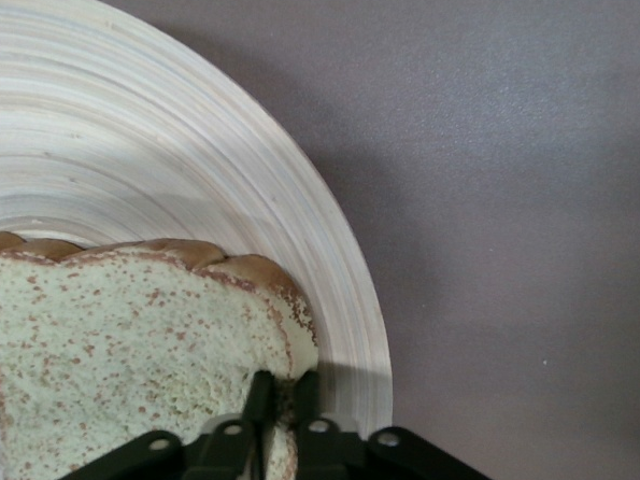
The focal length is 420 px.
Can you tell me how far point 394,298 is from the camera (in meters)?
0.19

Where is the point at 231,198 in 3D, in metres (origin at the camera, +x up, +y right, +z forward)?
(0.015, -0.032, 0.151)

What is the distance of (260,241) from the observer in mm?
154

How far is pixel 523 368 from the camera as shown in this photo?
19.6 centimetres

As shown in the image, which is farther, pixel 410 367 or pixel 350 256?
pixel 410 367

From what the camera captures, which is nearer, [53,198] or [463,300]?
[53,198]

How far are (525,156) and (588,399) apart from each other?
0.396ft

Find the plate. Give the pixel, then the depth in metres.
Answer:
(183,144), 0.146 metres

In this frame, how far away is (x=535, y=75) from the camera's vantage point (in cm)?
16.9

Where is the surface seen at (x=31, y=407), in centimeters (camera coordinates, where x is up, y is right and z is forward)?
(-6.9, -11.9, 16.7)

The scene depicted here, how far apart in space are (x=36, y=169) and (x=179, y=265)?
75mm

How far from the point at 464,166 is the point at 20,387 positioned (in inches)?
8.07

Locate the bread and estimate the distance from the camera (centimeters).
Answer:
[127, 339], 15.6 centimeters

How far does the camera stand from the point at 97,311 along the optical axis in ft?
0.51

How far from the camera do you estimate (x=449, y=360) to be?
0.645 feet

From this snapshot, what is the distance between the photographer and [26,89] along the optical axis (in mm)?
147

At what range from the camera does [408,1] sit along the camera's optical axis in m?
0.17

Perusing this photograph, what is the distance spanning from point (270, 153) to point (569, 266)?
0.463 ft

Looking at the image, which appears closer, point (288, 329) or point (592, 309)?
point (288, 329)
